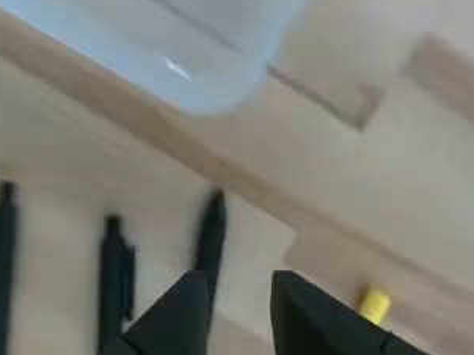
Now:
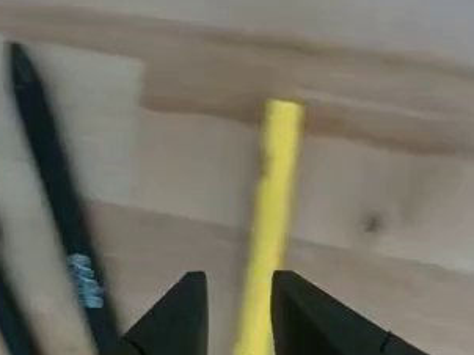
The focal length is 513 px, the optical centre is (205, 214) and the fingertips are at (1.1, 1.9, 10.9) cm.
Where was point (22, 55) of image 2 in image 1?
[222, 200]
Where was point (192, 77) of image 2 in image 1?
[324, 255]
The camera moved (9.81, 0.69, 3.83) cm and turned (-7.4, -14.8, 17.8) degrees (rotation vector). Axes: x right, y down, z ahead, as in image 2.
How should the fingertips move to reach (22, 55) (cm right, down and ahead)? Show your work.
Same point in image 1: (222, 200)
Lens distortion: small
With the camera's turn undone = (222, 200) rotated by (7.4, 14.8, -17.8) degrees = (342, 106)
Parallax in x = 342 - 22 = 320 px
Pixels from centre = 342 - 205 = 137 px
Depth = (focal length · move right - pixels from centre · move ahead) / parallax = (513 · 9.81 - 137 · 3.83) / 320 = (5032.53 - 524.71) / 320 = 4507.82 / 320 = 14.1 cm
Right of the camera = (x - centre x) · depth / focal length = (22 - 205) · 14.1 / 513 = -5.0 cm
Down from the camera = (y - centre y) · depth / focal length = (55 - 214) · 14.1 / 513 = -4.4 cm
Offset = (right, down, depth) - fingertips = (-5.0, -4.4, 14.1) - (1.1, 1.9, 10.9) = (-6.1, -6.3, 3.2) cm
Between the fingers? no
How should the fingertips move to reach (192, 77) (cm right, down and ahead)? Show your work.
Same point in image 1: (324, 255)
Lens distortion: small
With the camera's turn undone = (324, 255) rotated by (7.4, 14.8, -17.8) degrees = (472, 126)
Parallax in x = 472 - 192 = 280 px
Pixels from centre = 472 - 205 = 267 px
Depth = (focal length · move right - pixels from centre · move ahead) / parallax = (513 · 9.81 - 267 · 3.83) / 280 = (5032.53 - 1022.61) / 280 = 4009.92 / 280 = 14.3 cm
Right of the camera = (x - centre x) · depth / focal length = (192 - 205) · 14.3 / 513 = -0.4 cm
Down from the camera = (y - centre y) · depth / focal length = (77 - 214) · 14.3 / 513 = -3.8 cm
Offset = (right, down, depth) - fingertips = (-0.4, -3.8, 14.3) - (1.1, 1.9, 10.9) = (-1.5, -5.7, 3.4) cm
Between the fingers? no
